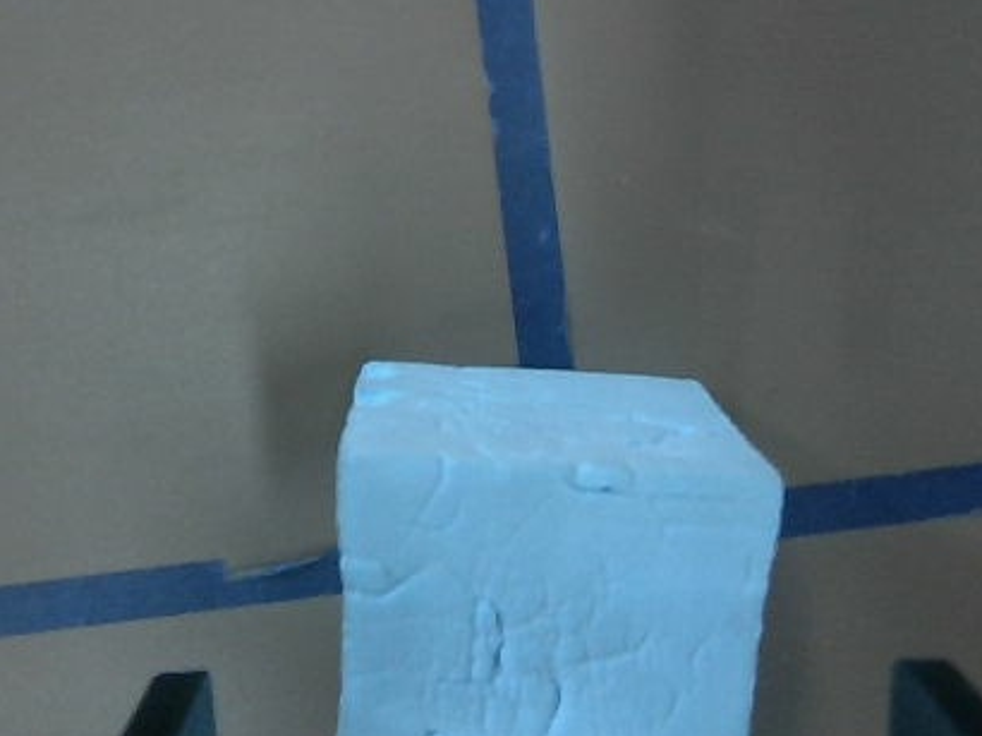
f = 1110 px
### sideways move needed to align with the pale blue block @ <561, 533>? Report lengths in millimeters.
right by 3 millimeters

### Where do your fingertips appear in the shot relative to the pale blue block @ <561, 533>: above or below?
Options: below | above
below

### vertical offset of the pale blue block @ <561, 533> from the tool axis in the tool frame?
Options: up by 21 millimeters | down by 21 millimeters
up by 21 millimeters

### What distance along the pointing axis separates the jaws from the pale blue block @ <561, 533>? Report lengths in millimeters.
7 millimeters

